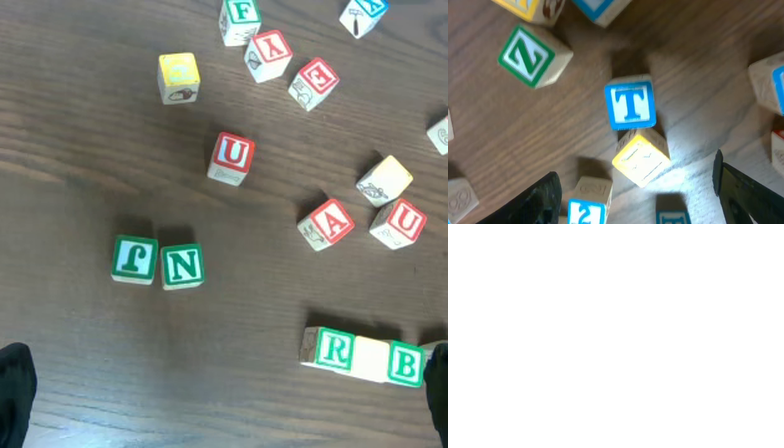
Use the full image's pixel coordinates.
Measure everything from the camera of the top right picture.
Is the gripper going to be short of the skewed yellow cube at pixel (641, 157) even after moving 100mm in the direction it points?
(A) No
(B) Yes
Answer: A
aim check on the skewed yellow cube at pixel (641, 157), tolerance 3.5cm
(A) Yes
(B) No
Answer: A
